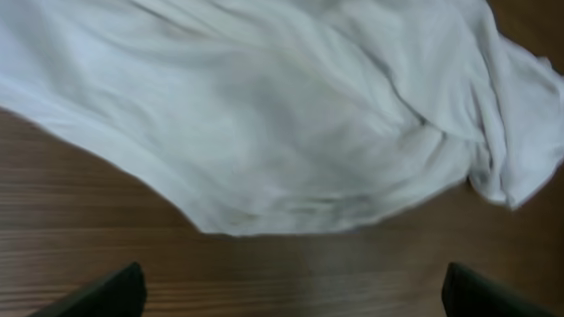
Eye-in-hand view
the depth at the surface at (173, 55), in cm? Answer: 19 cm.
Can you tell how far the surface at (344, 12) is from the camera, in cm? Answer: 23 cm.
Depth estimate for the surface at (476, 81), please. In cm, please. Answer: 31 cm.
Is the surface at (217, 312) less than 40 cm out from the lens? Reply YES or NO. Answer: YES.
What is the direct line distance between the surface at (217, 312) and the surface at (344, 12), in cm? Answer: 24 cm.
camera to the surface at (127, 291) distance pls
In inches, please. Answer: 3 in.
